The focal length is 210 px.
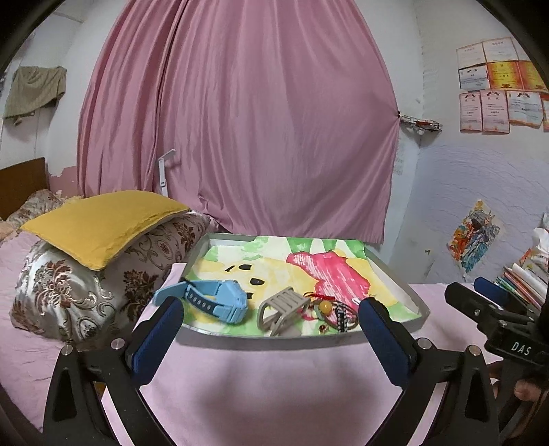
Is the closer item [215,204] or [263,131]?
[263,131]

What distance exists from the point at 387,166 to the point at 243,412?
59.70 inches

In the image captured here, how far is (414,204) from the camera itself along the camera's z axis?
4.200ft

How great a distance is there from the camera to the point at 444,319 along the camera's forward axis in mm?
269

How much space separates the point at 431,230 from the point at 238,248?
130.3 cm

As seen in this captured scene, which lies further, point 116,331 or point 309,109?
point 309,109

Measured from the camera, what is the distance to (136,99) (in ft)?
3.170

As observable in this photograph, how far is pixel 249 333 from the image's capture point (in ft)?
0.736

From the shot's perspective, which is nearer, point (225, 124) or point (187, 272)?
point (187, 272)

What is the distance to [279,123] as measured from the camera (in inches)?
43.80

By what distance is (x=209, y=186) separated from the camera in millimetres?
1300

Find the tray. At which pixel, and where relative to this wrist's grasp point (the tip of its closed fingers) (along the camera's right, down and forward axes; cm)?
(415, 302), offset (23.3, 6.7, 14.0)

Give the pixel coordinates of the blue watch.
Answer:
(213, 298)

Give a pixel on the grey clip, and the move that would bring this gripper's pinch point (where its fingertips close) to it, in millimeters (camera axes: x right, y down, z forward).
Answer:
(282, 307), offset (12, 34, 75)

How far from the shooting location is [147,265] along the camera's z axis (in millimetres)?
533

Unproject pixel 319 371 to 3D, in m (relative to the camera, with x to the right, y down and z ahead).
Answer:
(0.051, 0.139, 0.187)

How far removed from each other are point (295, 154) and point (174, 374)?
48.58 inches

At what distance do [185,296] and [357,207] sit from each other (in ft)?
4.324

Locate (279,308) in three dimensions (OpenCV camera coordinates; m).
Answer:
(0.008, 0.069, 0.204)

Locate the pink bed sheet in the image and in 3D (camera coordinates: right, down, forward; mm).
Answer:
[274, 377], at (3, 137, 176)

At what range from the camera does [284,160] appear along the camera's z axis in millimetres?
1207
